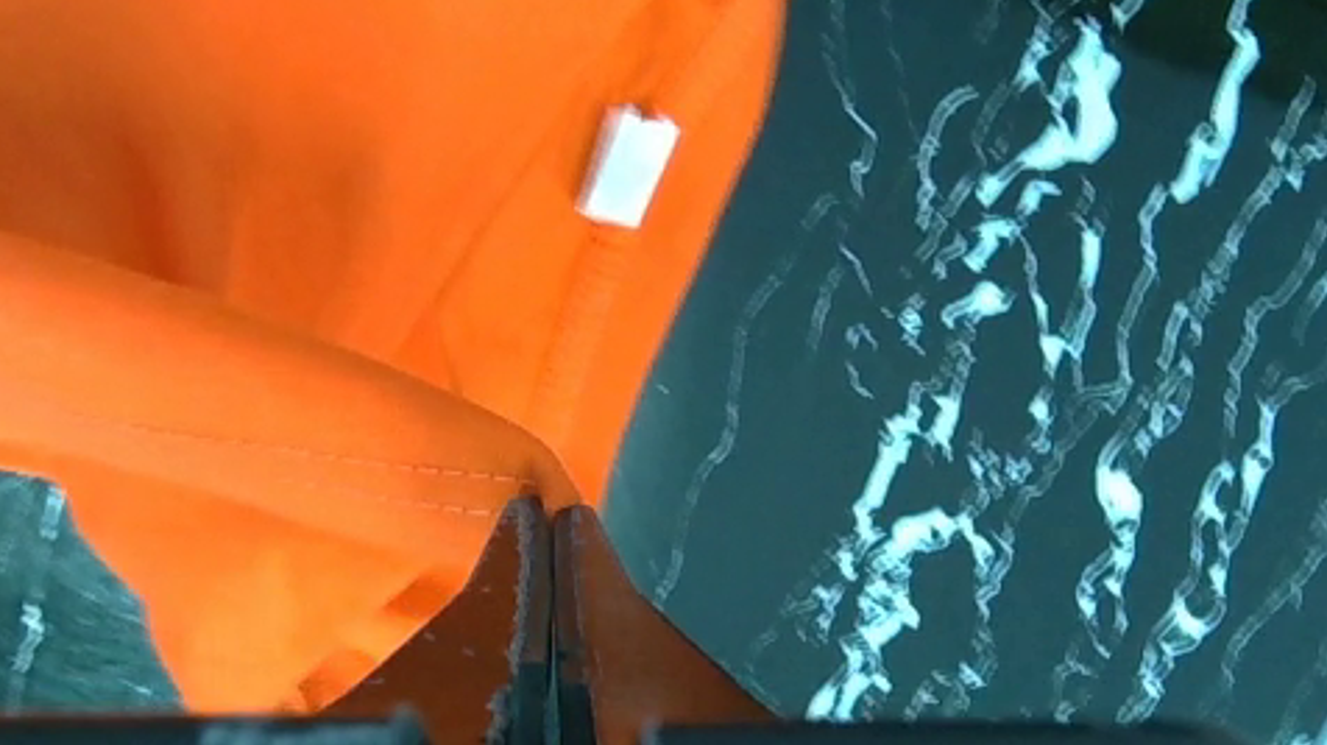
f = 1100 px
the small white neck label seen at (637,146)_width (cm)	1.8
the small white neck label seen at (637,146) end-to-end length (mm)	28
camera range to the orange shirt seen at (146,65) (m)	0.231
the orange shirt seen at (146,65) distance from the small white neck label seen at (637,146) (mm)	111
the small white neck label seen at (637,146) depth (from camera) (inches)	10.3
